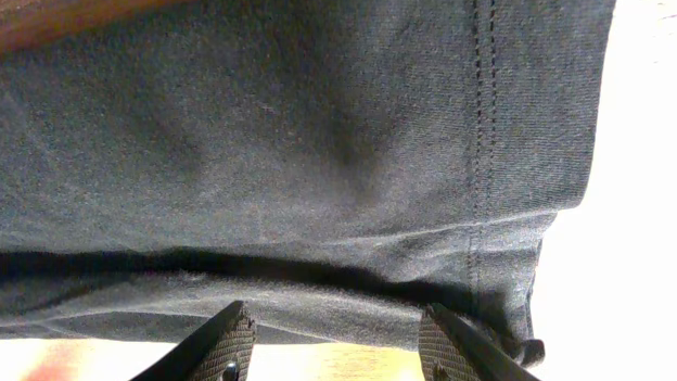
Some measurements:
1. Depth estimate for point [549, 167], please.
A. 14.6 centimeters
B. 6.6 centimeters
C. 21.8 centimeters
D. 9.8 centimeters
D. 9.8 centimeters
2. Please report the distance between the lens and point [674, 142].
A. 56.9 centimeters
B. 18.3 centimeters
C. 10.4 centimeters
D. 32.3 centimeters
C. 10.4 centimeters
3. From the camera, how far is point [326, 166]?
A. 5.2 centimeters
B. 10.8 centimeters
B. 10.8 centimeters
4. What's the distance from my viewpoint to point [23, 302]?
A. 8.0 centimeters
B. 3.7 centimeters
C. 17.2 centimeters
C. 17.2 centimeters
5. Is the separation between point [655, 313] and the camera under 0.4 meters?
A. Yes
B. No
A. Yes
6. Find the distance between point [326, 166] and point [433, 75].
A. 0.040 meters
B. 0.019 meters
A. 0.040 meters
